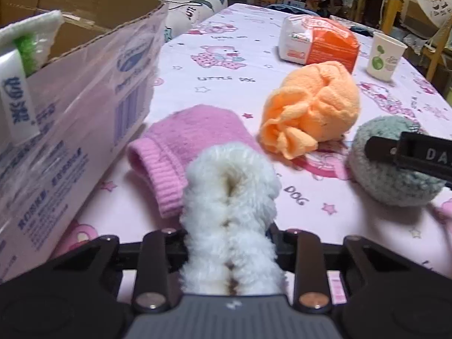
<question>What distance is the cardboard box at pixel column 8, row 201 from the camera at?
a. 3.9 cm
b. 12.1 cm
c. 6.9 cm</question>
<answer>c</answer>
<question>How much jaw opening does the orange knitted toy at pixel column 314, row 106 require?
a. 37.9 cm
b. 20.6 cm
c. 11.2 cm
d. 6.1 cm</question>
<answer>d</answer>
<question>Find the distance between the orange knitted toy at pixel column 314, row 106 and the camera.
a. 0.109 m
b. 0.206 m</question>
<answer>b</answer>
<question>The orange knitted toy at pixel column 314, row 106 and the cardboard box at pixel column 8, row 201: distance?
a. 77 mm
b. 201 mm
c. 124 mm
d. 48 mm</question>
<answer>b</answer>
